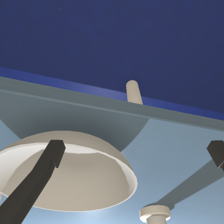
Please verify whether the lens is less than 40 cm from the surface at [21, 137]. yep
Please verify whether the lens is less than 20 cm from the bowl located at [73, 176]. nope
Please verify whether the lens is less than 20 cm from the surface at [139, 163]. nope
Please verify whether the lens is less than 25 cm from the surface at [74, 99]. yep
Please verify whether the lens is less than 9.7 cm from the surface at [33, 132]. nope
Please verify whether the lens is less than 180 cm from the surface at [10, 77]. yep
